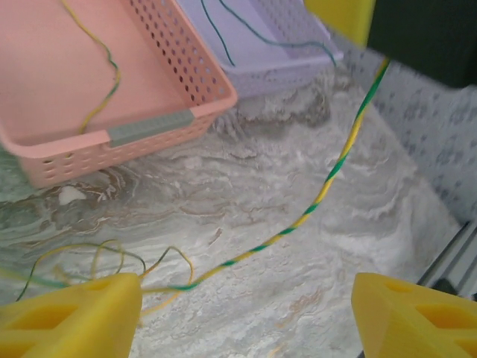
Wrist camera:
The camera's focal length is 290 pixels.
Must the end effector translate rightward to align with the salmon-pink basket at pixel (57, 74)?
no
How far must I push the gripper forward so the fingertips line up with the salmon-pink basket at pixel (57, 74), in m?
0.263 m
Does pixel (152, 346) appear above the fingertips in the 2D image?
no
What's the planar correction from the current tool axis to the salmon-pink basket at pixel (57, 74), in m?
left 0.207 m / up 0.038 m
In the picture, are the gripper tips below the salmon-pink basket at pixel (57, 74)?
yes
